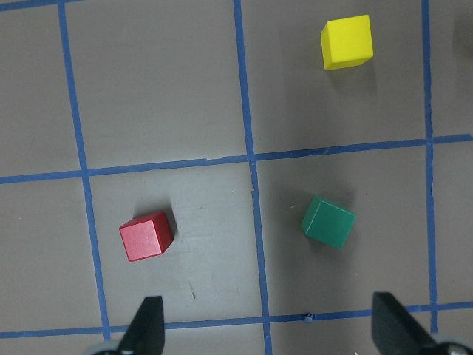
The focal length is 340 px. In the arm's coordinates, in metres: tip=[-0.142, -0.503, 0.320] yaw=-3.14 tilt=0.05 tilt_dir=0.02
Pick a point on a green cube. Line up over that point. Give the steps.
Green cube: at (327, 223)
Going straight down, the gripper lands at: (258, 194)
Error right in the image ≈ 0.087 m
Error up in the image ≈ -0.029 m
Image right, in the arm's axes = (cos(yaw), sin(yaw)) = (cos(-3.14), sin(-3.14)) = (-1.000, -0.002)
Image up, in the arm's axes = (-sin(yaw), cos(yaw)) = (0.002, -1.000)
Move = error right × image right + error up × image up = 0.087 × (-1.000, -0.002) + (-0.029) × (0.002, -1.000) = (-0.087, 0.029) m
Goal = tip + move = (-0.142, -0.503) + (-0.087, 0.029) = (-0.229, -0.474) m
Distance to move = √((-0.087)² + 0.029²) = 0.092 m
Lined up already (within 0.02 m)? 0.092 ≥ 0.02, so no
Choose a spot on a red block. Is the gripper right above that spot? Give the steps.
Red block: at (146, 237)
Going straight down, the gripper lands at: (258, 194)
Error right in the image ≈ -0.147 m
Error up in the image ≈ -0.048 m
Image right, in the arm's axes = (cos(yaw), sin(yaw)) = (cos(-3.14), sin(-3.14)) = (-1.000, -0.002)
Image up, in the arm's axes = (-sin(yaw), cos(yaw)) = (0.002, -1.000)
Move = error right × image right + error up × image up = -0.147 × (-1.000, -0.002) + (-0.048) × (0.002, -1.000) = (0.147, 0.048) m
Goal = tip + move = (-0.142, -0.503) + (0.147, 0.048) = (0.005, -0.455) m
Distance to move = √(0.147² + 0.048²) = 0.155 m
Lined up (within 0.02 m)? 0.155 ≥ 0.02, so no
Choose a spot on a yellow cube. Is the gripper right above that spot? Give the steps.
Yellow cube: at (345, 37)
Going straight down, the gripper lands at: (258, 194)
Error right in the image ≈ 0.104 m
Error up in the image ≈ 0.199 m
Image right, in the arm's axes = (cos(yaw), sin(yaw)) = (cos(-3.14), sin(-3.14)) = (-1.000, -0.002)
Image up, in the arm's axes = (-sin(yaw), cos(yaw)) = (0.002, -1.000)
Move = error right × image right + error up × image up = 0.104 × (-1.000, -0.002) + 0.199 × (0.002, -1.000) = (-0.104, -0.199) m
Goal = tip + move = (-0.142, -0.503) + (-0.104, -0.199) = (-0.246, -0.702) m
Distance to move = √((-0.104)² + (-0.199)²) = 0.225 m
Lined up (within 0.02 m)? 0.225 ≥ 0.02, so no
